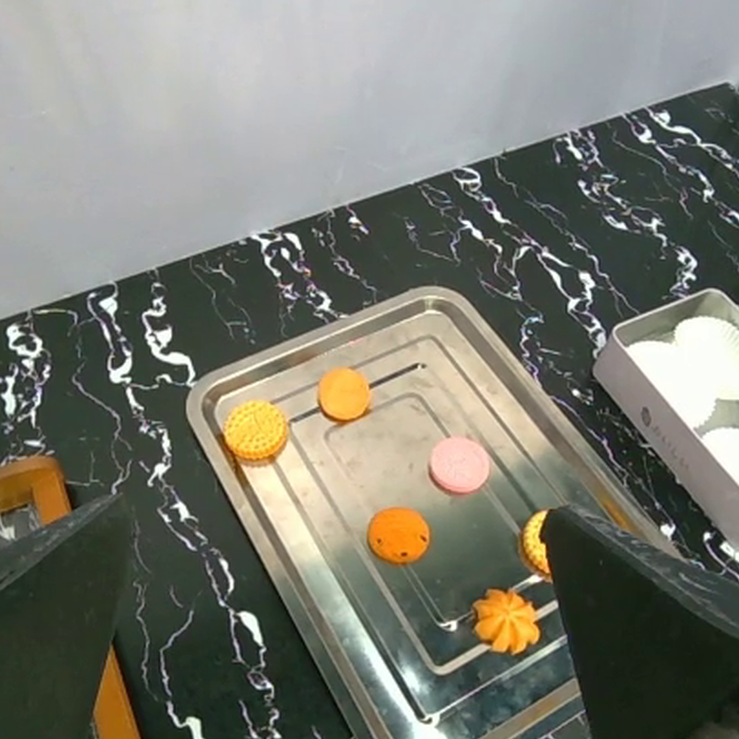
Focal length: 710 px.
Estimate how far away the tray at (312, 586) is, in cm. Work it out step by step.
Physical size: about 35.1 cm
Edge pixels: (343, 317), (559, 727)
Size in pixels = sqrt((559 - 343)^2 + (727 - 317)^2) = 463 px
Distance = focal length * physical size / size in pixels = 710 * 35.1 / 463 = 53.8 cm
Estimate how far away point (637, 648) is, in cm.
10.5
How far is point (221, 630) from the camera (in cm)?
47.2
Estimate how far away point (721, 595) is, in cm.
9.5
